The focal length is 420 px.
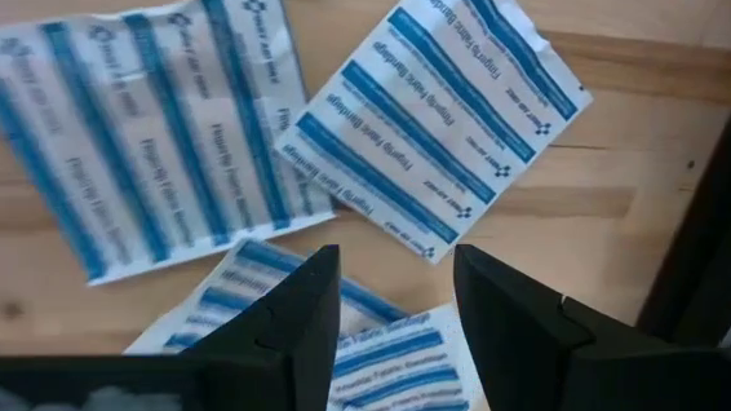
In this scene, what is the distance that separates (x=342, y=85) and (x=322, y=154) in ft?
0.058

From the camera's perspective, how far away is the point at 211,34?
0.089m

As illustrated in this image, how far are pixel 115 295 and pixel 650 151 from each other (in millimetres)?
162

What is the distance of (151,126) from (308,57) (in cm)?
3.9

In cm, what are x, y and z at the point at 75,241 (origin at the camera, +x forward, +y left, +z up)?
(10.2, 7.1, -0.9)

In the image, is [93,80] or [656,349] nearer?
[656,349]

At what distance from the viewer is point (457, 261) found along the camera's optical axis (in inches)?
4.11

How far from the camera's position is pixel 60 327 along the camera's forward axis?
11.2cm

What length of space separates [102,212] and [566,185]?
0.420 feet

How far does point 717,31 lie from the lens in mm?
115

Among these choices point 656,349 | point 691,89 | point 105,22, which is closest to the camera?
point 656,349

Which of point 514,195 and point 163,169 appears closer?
point 163,169

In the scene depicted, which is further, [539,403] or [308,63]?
[308,63]

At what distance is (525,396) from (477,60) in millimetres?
76

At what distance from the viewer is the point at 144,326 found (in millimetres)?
118

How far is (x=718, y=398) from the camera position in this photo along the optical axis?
37 mm

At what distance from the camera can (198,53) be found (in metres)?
0.090

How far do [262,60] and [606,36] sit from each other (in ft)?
0.292

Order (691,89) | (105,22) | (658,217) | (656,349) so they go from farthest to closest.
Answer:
1. (658,217)
2. (691,89)
3. (105,22)
4. (656,349)

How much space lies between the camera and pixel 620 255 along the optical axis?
0.148m

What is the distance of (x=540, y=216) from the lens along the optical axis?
0.132 metres

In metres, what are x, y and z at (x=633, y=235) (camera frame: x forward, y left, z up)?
(0.145, -0.093, -0.011)

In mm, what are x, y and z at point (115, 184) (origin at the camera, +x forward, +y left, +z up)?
(99, 59, 5)
